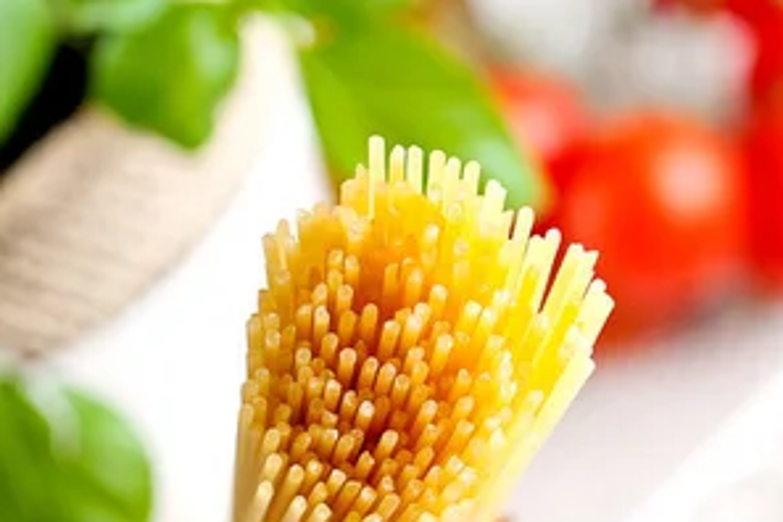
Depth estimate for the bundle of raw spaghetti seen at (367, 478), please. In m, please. 0.556
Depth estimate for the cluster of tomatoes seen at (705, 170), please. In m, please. 0.890
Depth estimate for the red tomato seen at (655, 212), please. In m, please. 0.875
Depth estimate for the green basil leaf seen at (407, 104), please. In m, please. 0.682
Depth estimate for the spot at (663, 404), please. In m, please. 0.930
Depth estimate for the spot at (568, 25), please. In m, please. 1.033
